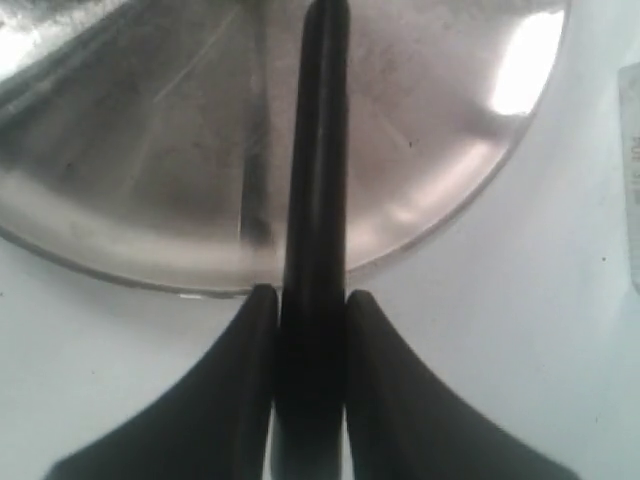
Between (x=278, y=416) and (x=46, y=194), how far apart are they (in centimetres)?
13.8

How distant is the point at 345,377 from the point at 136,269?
11.6 centimetres

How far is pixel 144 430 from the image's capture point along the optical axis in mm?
64

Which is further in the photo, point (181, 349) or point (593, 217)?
point (593, 217)

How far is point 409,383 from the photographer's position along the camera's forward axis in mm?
80

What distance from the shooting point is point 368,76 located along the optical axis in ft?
0.65

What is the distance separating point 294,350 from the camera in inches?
3.56

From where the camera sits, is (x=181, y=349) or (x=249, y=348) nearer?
(x=249, y=348)

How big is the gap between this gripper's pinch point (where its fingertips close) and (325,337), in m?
0.02

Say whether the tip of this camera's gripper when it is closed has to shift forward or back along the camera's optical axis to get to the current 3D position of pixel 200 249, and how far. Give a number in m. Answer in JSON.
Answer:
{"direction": "forward", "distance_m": 0.064}

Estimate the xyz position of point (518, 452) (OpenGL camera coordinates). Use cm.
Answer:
(2.5, -2.9, -6.2)

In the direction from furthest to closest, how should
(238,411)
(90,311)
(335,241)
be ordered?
(90,311) → (335,241) → (238,411)

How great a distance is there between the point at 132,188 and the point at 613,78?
212mm

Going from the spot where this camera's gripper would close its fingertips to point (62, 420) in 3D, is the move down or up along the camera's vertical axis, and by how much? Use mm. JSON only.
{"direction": "down", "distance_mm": 37}

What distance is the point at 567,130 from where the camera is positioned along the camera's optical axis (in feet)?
0.71

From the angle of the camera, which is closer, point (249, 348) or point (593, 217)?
point (249, 348)

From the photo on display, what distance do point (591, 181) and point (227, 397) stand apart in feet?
0.66

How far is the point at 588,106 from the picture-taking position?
0.725 ft

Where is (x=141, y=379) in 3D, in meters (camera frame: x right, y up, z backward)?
(-0.063, -0.057, -0.177)

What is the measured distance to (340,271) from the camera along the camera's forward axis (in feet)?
0.39

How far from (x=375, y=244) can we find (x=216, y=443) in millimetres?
140

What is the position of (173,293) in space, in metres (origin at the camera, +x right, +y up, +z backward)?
(-0.052, -0.026, -0.177)

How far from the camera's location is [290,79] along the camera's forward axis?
19.3 cm

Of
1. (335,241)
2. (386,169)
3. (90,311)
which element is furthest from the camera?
(386,169)

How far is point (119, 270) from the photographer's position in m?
0.17

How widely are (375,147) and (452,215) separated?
0.139 feet

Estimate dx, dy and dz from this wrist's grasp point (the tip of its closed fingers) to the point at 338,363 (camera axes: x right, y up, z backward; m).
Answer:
(0.004, 0.007, 0.033)
